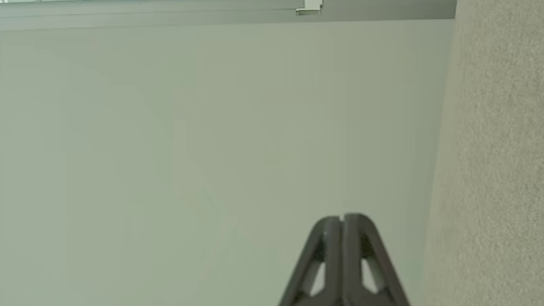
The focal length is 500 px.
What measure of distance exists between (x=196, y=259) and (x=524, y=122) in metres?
0.760

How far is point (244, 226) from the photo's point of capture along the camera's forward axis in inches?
35.45

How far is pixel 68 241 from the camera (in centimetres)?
92.6

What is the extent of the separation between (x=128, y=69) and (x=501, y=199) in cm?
61.9

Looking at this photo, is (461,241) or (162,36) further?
(162,36)

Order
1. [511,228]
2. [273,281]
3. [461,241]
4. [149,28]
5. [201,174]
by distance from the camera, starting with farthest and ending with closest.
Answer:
1. [273,281]
2. [201,174]
3. [149,28]
4. [461,241]
5. [511,228]

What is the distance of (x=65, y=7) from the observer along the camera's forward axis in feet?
2.419

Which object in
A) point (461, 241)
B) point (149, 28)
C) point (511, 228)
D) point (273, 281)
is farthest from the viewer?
point (273, 281)

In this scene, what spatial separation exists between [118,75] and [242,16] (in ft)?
0.685

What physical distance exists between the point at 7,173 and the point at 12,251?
0.165m

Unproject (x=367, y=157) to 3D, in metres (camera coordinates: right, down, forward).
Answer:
(0.160, 0.008, 0.827)

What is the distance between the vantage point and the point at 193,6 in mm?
733

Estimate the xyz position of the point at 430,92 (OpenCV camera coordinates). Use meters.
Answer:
(0.248, -0.095, 0.769)

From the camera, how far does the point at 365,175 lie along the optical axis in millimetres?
844

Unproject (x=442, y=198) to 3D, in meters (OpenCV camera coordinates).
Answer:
(0.155, 0.041, 0.444)

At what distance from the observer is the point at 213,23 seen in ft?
2.440

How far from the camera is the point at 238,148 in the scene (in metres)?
0.831

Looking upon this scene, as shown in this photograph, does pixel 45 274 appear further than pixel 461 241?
Yes

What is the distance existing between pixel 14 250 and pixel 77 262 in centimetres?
11.0

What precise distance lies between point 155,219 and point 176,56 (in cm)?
29.8

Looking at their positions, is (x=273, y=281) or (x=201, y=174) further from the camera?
(x=273, y=281)

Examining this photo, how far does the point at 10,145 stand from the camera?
84.5 centimetres

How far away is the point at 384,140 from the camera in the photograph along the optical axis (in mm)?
811
